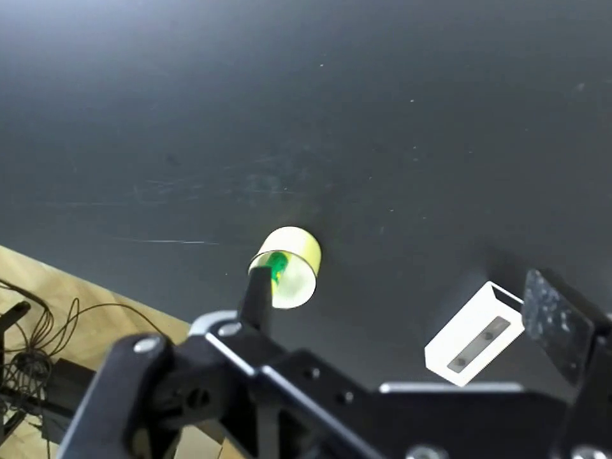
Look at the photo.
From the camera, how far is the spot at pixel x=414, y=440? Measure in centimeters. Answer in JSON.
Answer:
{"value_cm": 7.1}
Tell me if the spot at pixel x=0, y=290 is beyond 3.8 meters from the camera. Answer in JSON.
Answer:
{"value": false}
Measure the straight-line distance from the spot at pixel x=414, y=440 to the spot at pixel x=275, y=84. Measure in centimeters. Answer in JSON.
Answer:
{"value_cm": 57.9}
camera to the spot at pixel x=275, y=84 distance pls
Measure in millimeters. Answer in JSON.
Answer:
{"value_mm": 604}
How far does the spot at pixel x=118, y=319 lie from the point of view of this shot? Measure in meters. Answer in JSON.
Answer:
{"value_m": 1.819}
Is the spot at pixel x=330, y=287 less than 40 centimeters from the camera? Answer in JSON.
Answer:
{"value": false}
